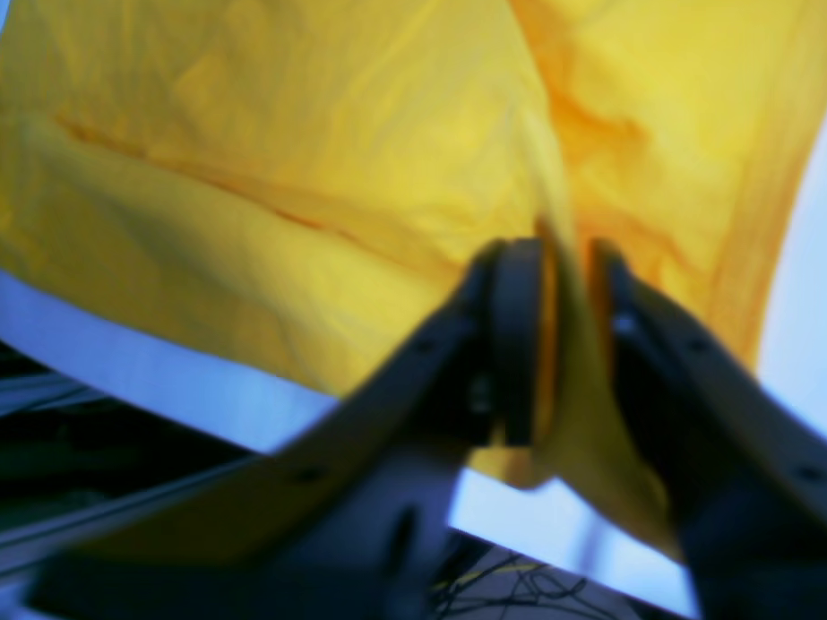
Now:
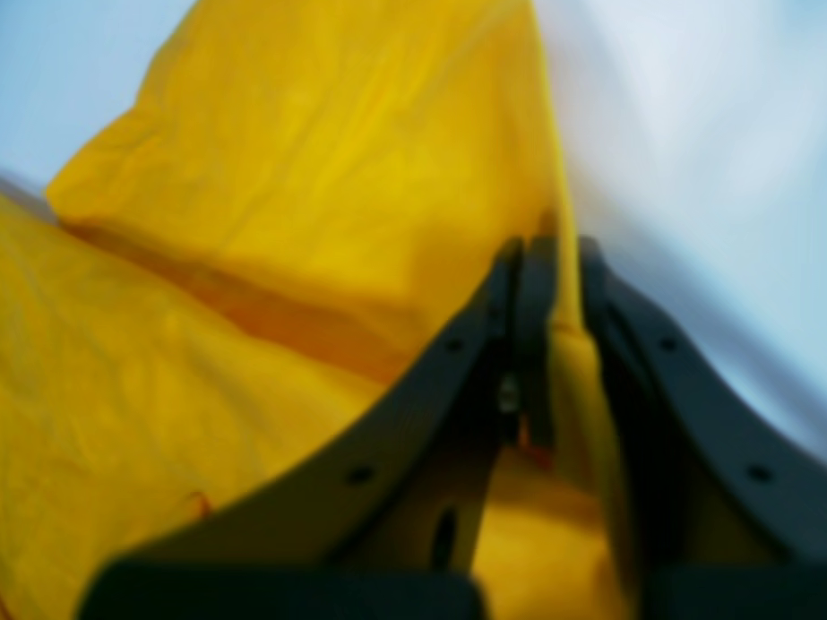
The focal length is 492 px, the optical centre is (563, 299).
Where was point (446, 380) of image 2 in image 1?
on the gripper
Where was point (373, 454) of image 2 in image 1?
on the gripper
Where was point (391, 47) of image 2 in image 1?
out of view
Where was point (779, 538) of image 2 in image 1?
on the gripper
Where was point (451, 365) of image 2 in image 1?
on the gripper
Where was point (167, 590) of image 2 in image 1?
on the gripper
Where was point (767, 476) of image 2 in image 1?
on the gripper
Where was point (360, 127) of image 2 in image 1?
out of view
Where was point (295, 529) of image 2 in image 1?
on the gripper
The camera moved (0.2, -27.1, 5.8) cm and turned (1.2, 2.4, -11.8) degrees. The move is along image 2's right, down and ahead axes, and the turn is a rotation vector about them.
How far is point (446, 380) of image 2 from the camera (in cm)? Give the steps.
In image 1: it moves with the camera, so can't triangulate
Depth: about 7.5 cm
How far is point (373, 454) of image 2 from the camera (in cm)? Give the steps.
In image 1: it moves with the camera, so can't triangulate
Depth: about 6.1 cm
